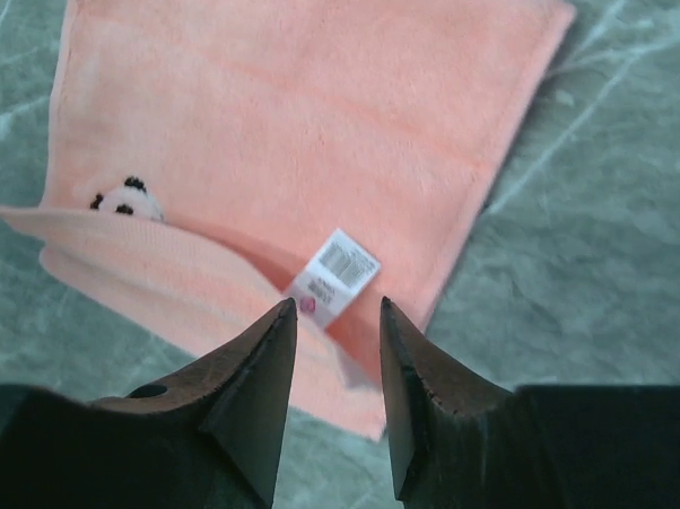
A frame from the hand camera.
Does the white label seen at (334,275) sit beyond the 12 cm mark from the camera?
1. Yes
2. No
1.
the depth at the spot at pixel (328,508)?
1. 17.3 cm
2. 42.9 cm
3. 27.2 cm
3.
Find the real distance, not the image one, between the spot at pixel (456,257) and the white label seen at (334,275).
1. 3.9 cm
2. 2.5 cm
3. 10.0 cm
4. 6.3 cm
4.
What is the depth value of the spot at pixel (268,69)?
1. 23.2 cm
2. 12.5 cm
1.
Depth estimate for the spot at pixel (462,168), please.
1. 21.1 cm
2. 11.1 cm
1.
